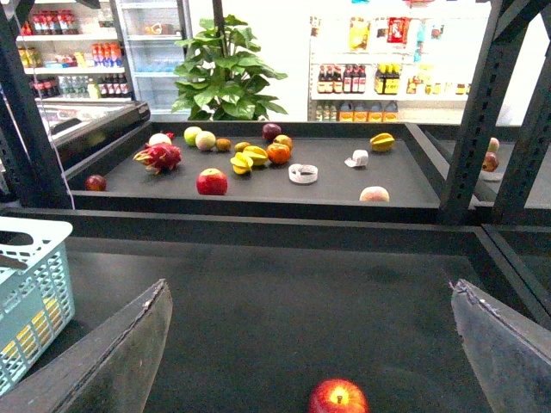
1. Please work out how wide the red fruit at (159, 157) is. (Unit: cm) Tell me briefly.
The red fruit at (159, 157) has a width of 9.4 centimeters.
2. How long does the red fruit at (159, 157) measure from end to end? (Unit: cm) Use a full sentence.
The longest side of the red fruit at (159, 157) is approximately 14.2 centimeters.
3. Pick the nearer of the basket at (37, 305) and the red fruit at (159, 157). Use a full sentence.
Checking the basket at (37, 305) against the red fruit at (159, 157), the one with less depth is the basket.
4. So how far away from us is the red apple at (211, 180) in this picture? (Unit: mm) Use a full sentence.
The red apple at (211, 180) lies at roughly 1038 millimeters from the camera.
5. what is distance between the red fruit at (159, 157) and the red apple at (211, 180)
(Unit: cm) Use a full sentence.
The red fruit at (159, 157) and the red apple at (211, 180) are 29.3 centimeters apart.
